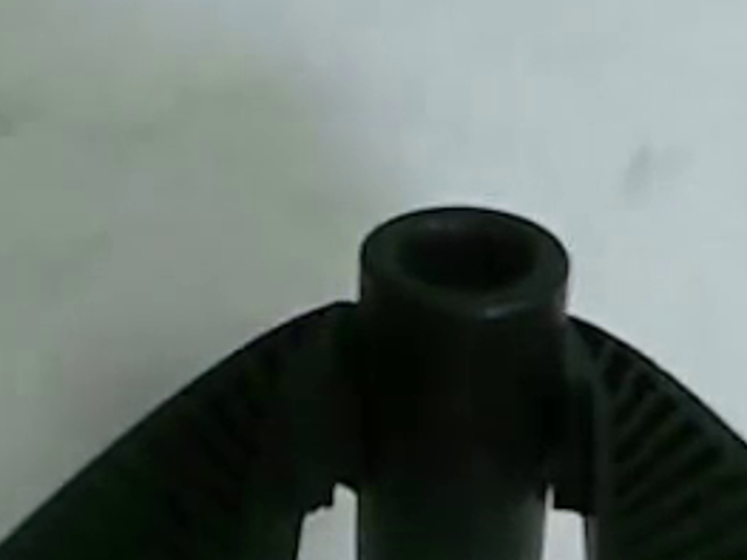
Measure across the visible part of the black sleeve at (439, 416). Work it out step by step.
True size ≈ 2.1 cm
Edge pixels: (357, 415), (568, 419)
Size in the image = √((568 − 357)² + (419 − 415)²) = 211 px
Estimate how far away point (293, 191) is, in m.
0.16
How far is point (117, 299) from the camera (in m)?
0.16
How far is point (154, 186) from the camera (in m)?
0.16
